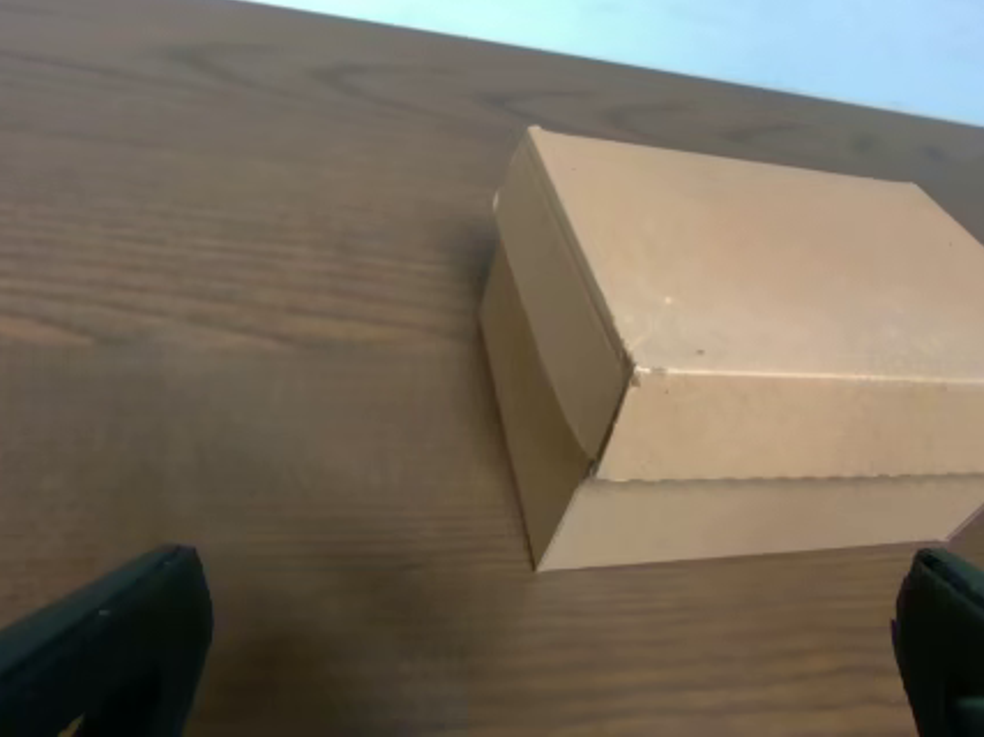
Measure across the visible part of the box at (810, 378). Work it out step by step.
Actual size ≈ 15.5 cm
Edge pixels: (794, 170), (823, 546)
Apparent size = sqrt((823 - 794)^2 + (546 - 170)^2) = 377 px
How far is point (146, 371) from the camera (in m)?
0.282
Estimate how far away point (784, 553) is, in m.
0.300
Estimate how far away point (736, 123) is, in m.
0.614
